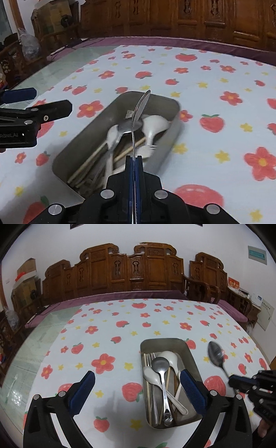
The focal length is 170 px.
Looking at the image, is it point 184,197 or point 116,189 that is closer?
point 116,189

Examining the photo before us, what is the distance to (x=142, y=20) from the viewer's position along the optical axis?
134.4 cm

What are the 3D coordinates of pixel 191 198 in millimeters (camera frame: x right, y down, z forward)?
(73, 115, 193)

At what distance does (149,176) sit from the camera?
0.096m

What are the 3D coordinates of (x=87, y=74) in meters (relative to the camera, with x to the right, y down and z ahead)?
(-0.180, -0.136, 0.573)

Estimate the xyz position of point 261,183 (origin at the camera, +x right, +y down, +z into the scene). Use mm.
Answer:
(187, 103, 180)

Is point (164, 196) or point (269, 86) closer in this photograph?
point (164, 196)

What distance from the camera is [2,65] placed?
88.9cm

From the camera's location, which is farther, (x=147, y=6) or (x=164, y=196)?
(x=147, y=6)

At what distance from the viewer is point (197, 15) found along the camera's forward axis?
1068mm

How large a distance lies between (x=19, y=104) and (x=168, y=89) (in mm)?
536

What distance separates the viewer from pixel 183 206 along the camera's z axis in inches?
2.65

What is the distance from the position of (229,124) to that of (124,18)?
151.1cm

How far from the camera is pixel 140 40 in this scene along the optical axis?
1.263 m

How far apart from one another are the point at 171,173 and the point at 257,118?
22.1 cm

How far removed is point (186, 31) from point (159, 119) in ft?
3.764

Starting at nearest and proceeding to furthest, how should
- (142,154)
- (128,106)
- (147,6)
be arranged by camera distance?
(142,154), (128,106), (147,6)

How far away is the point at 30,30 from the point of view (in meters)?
1.664

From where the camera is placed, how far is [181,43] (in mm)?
1067

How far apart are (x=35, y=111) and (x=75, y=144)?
13.1cm

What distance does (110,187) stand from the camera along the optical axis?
0.280 ft

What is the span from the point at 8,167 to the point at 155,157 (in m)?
0.328

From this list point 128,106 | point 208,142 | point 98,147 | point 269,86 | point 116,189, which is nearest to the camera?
point 116,189
